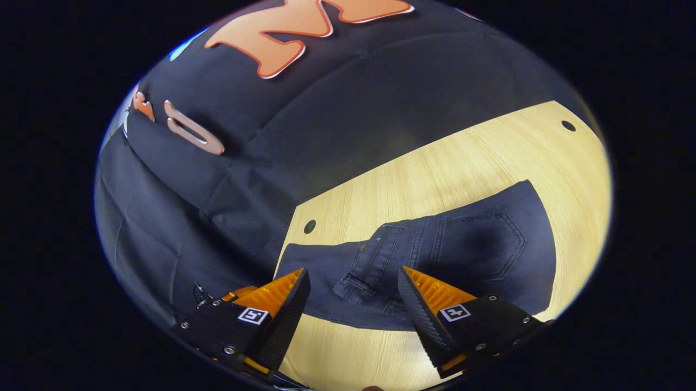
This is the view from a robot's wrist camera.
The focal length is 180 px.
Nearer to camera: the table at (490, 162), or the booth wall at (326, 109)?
the table

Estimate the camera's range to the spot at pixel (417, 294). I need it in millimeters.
about 94 millimeters

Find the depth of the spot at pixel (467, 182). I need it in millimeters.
about 298 millimeters

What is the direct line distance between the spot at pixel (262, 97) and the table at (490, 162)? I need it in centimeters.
about 55.3 centimeters

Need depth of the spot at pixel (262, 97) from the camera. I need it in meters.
about 0.315 meters

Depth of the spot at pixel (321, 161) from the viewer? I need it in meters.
about 0.506 meters

